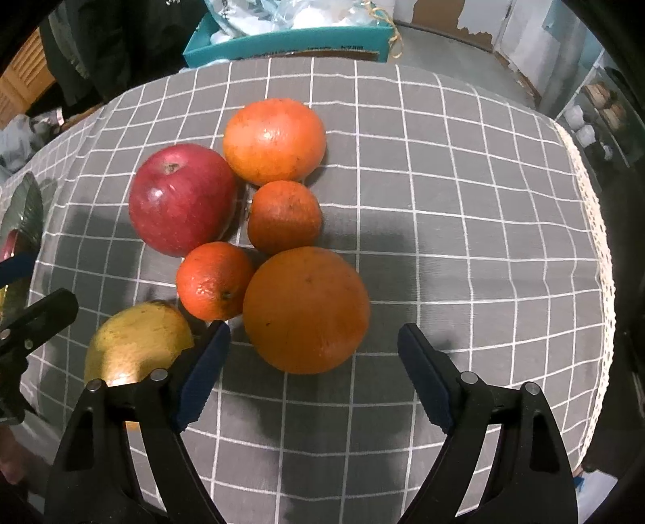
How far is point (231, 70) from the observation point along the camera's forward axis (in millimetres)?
184

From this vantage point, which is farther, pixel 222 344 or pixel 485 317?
pixel 485 317

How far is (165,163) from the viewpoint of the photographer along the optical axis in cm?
11.4

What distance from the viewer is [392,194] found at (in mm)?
168

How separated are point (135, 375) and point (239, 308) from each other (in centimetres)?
6.6

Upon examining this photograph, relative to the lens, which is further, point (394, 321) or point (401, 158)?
point (401, 158)

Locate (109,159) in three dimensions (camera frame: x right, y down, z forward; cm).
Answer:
(-21.1, -10.6, 17.9)

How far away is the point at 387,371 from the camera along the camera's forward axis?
0.136m

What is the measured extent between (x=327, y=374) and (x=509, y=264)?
15.6cm

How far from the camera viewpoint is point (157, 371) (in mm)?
69

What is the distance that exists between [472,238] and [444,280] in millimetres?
42

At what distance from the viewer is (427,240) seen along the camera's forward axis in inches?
6.23

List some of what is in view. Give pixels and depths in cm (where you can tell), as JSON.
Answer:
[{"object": "pear", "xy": [137, 342], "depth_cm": 9.3}, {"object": "plate", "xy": [26, 209]}]

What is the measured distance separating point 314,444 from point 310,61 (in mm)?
301

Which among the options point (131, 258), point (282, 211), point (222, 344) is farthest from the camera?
point (131, 258)

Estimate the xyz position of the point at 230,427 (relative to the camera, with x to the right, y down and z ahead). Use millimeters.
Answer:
(-50, 103, 123)

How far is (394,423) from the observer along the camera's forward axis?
12.3cm

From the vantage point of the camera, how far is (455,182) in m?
0.167
